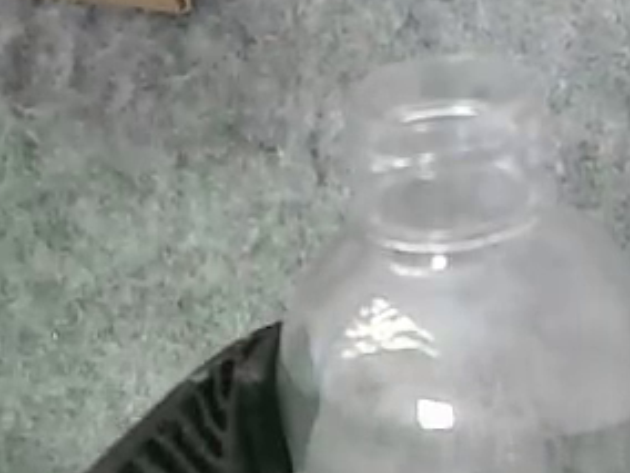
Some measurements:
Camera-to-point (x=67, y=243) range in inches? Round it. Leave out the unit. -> 8
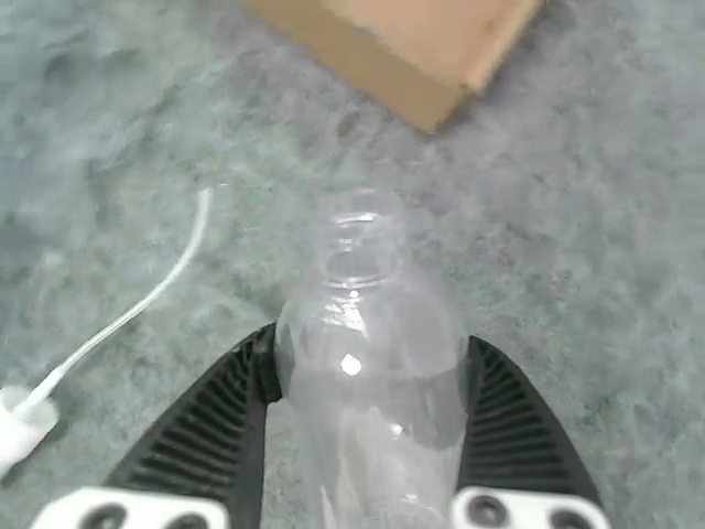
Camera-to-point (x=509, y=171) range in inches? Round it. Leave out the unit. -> 9
